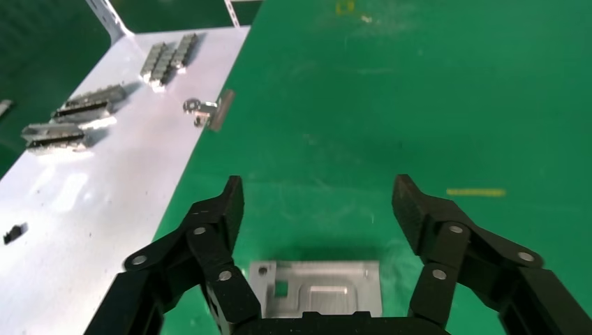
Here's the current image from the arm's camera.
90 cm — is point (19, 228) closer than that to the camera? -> yes
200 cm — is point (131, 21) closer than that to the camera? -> yes
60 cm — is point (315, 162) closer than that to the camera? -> yes
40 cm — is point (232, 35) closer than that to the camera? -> no
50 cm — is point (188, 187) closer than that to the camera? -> yes
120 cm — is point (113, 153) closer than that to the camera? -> yes
